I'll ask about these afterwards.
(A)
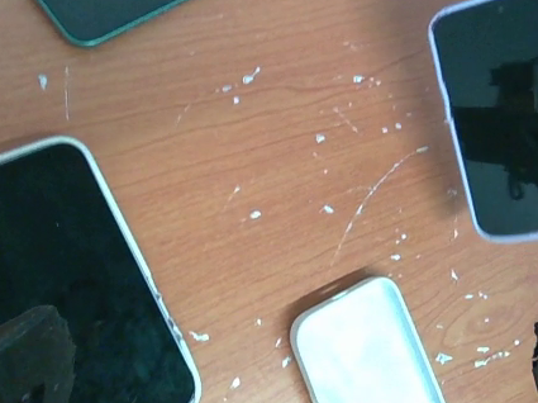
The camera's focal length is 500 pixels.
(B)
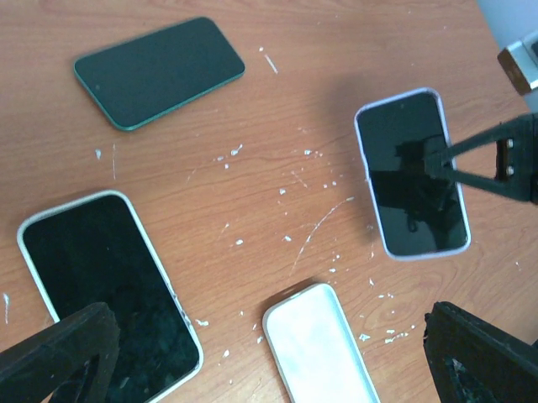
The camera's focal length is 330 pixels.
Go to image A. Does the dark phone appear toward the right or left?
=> Right
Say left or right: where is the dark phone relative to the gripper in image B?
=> Right
